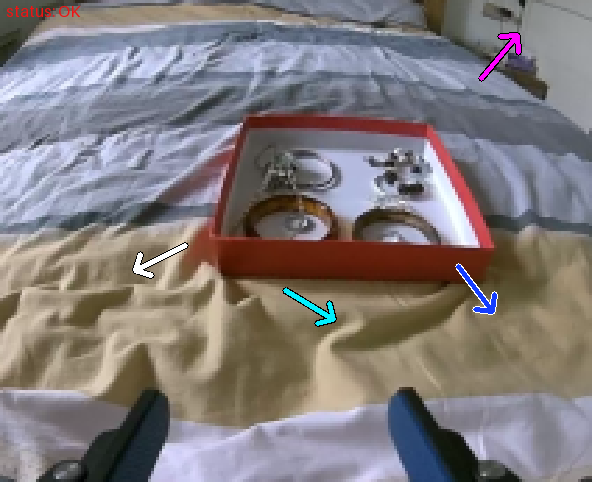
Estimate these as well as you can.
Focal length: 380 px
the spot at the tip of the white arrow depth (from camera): 261 millimetres
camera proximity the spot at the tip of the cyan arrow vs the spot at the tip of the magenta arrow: the spot at the tip of the cyan arrow
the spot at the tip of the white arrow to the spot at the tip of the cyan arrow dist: 147 millimetres
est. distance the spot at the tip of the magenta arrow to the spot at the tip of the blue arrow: 2123 millimetres
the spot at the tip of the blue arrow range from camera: 252 millimetres
